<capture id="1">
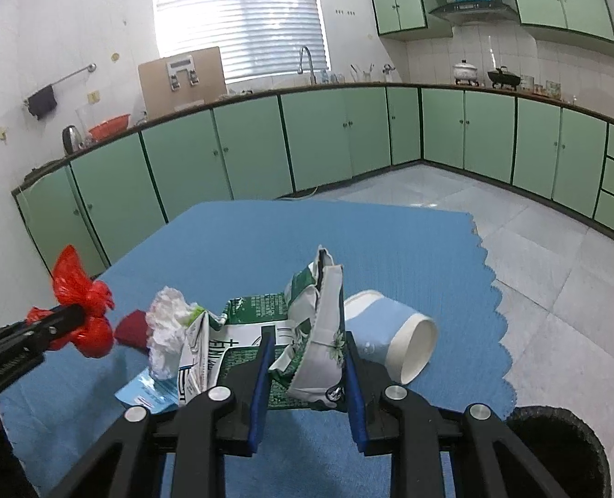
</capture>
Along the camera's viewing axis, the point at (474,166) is one thousand nine hundred seventy-four millimetres out.
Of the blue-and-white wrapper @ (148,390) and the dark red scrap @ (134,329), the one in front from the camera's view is the blue-and-white wrapper.
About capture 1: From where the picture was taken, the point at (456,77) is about one thousand eight hundred ninety-six millimetres away.
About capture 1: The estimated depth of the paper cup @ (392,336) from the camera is one hundred sixty-seven millimetres.
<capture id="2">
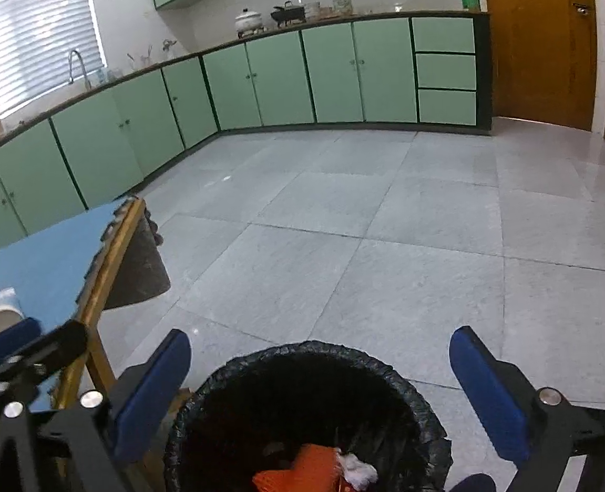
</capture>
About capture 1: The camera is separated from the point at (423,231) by three hundred fifty-seven millimetres.
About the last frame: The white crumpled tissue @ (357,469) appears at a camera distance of four hundred sixteen millimetres.
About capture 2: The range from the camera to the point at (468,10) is one thousand three hundred ninety-six millimetres.
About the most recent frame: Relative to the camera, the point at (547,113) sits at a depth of one thousand seven hundred seventy-four millimetres.
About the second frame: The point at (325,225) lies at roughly one thousand two hundred fifteen millimetres from the camera.
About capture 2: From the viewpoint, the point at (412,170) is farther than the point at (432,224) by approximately three hundred fifty-seven millimetres.
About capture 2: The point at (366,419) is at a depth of four hundred fourteen millimetres.
